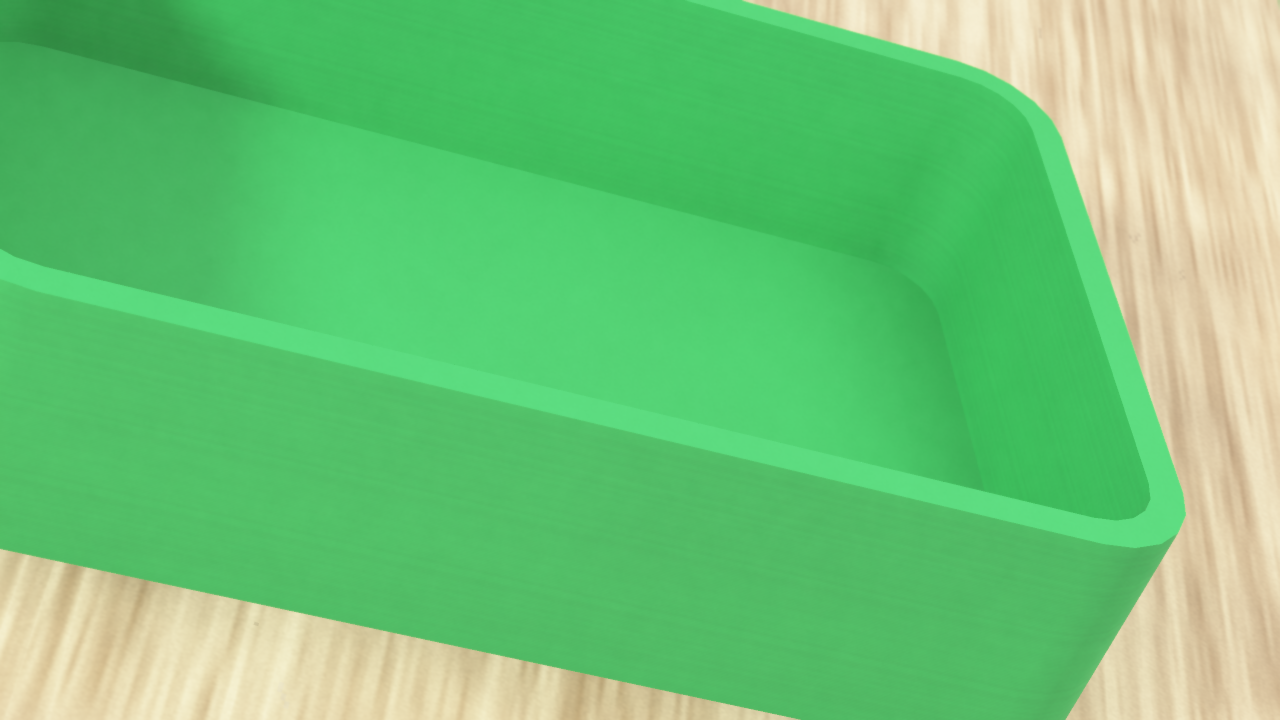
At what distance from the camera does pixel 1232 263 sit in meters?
0.61

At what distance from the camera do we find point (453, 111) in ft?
1.73

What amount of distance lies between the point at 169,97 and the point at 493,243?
0.06 meters

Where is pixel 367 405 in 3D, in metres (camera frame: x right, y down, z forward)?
(-0.036, 0.006, 0.406)

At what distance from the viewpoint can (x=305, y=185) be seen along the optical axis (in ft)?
1.66

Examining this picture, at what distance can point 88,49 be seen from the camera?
1.682ft

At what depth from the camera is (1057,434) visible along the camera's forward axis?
48.4 centimetres

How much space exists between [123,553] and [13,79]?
0.377 feet

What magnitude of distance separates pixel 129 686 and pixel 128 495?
0.03 m

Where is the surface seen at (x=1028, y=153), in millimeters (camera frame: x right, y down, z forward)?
(67, -36, 523)

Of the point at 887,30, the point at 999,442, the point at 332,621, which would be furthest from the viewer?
the point at 887,30

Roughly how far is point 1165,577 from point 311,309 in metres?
0.15

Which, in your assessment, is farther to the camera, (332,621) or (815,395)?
(815,395)

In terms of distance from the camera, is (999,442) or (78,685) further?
(999,442)

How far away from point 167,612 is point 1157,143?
29.1 centimetres

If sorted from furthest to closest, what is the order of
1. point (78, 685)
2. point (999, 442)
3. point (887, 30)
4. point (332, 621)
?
point (887, 30), point (999, 442), point (332, 621), point (78, 685)

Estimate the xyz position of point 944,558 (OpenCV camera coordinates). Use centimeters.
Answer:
(4.3, 2.8, 43.1)

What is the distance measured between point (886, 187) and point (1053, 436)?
0.247 feet

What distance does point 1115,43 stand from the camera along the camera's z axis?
66.9 cm

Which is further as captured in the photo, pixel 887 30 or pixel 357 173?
pixel 887 30

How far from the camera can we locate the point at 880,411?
0.52 meters

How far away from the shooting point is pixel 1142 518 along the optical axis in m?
0.44

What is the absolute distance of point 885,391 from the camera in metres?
0.52
